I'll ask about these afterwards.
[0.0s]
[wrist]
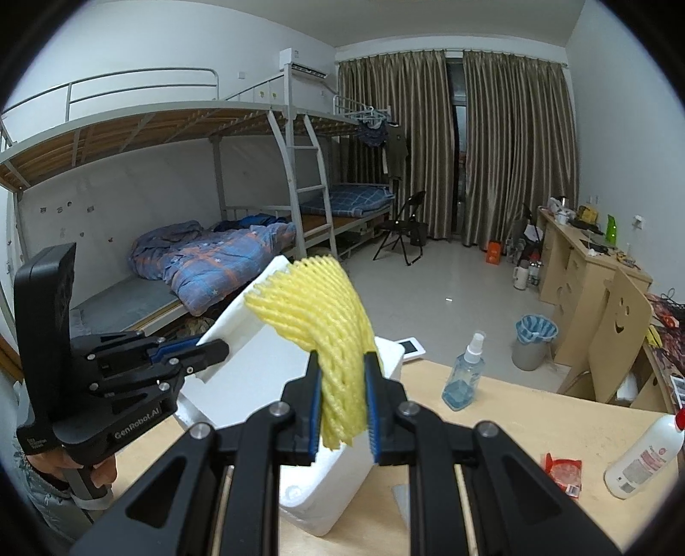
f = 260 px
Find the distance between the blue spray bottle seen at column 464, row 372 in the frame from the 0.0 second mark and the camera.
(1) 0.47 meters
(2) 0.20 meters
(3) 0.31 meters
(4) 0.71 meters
3
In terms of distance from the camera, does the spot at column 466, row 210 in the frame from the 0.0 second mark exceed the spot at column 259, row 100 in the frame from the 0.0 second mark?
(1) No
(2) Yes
2
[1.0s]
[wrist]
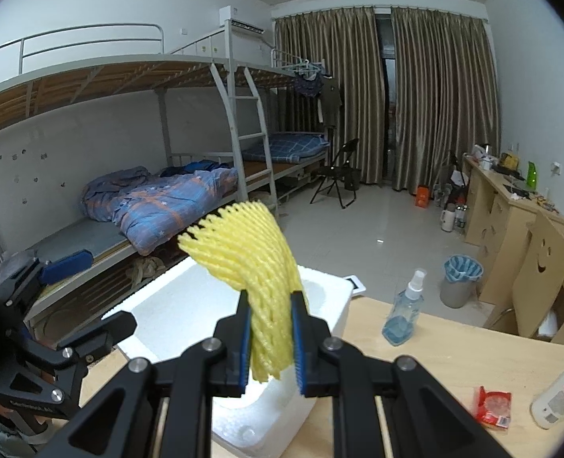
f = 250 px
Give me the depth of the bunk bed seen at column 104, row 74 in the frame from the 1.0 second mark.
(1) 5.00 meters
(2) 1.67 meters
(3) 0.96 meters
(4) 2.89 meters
3
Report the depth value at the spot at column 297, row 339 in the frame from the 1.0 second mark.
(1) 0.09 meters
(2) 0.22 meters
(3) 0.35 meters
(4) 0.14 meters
1
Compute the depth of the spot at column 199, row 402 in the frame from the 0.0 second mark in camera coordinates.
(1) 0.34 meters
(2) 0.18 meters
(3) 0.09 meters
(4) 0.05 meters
2
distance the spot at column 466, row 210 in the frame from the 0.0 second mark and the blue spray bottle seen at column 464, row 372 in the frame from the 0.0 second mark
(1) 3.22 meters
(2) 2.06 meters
1
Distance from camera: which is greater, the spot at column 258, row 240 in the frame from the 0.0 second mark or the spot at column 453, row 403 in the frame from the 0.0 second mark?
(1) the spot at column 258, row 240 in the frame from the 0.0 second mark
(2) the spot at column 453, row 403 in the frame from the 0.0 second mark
1
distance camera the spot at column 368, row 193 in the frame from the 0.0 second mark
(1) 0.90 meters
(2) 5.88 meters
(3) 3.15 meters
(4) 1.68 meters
3
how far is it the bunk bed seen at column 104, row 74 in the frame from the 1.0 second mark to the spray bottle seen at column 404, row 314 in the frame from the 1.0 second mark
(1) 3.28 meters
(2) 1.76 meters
2
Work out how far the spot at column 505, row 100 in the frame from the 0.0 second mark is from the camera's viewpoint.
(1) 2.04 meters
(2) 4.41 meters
1
